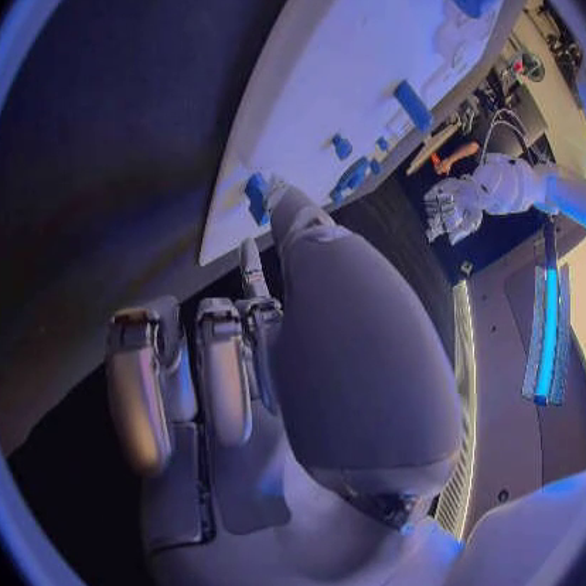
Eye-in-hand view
Question: Depth to the spot at pixel (381, 106), please.
Answer: 4.8 inches

Question: Is the spot at pixel (385, 123) nearer than 3 inches to the camera or not? (Y/N)
Answer: N

Question: How far is the spot at pixel (382, 82) from the spot at pixel (350, 82)?
Answer: 1.5 inches

Question: Estimate the real-world distance between the spot at pixel (232, 224) and the spot at pixel (385, 123).
Answer: 8.3 inches

Question: So how far is the spot at pixel (313, 88) from the spot at pixel (341, 118)?
Answer: 1.9 inches

